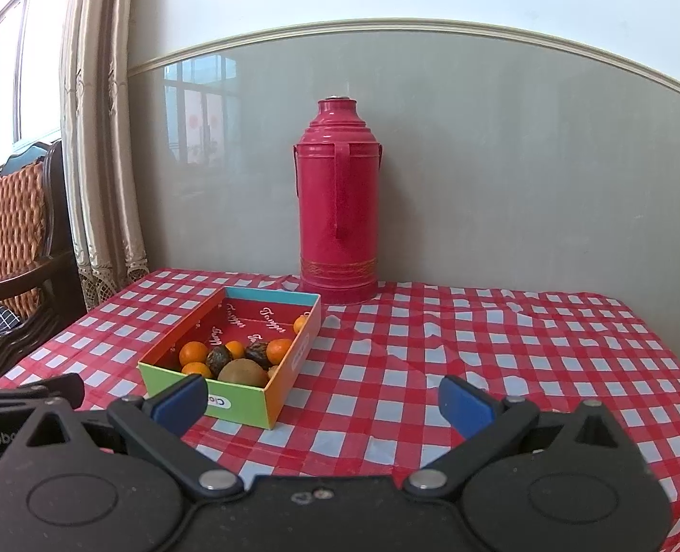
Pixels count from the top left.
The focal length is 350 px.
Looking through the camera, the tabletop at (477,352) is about 19.2 inches away.
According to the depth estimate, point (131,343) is 19.4 inches from the camera.
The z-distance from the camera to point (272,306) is 22.2 inches.
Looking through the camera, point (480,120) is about 24.3 inches away.
